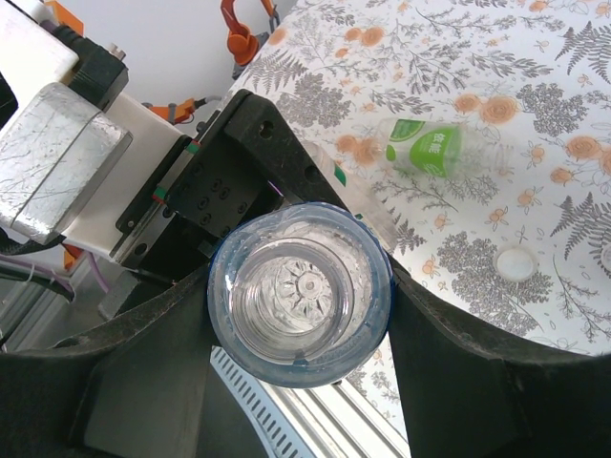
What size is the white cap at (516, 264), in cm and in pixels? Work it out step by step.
True size ≈ 3.8 cm
Opposite edges: (516, 247), (516, 281)
Size in pixels = 281 - 247 = 34 px
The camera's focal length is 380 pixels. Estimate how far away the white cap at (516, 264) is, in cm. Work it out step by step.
Depth = focal length × true size / size in pixels = 380 × 3.8 / 34 = 42.5 cm
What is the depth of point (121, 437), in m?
0.07
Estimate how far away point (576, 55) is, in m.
0.45
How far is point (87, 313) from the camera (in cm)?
72.4
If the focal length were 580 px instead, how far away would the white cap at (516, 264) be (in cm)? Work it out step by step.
Depth = focal length × true size / size in pixels = 580 × 3.8 / 34 = 64.8 cm
